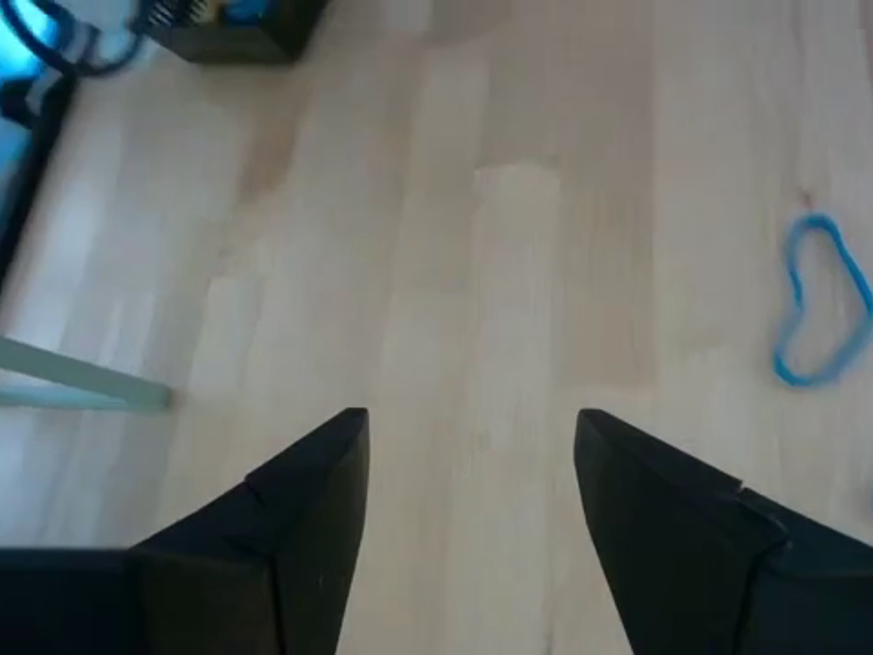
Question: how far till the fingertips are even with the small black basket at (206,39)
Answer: 397 millimetres.

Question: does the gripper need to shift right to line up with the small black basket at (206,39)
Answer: No.

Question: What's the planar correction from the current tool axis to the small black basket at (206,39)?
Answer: Left: 172 millimetres, up: 114 millimetres.

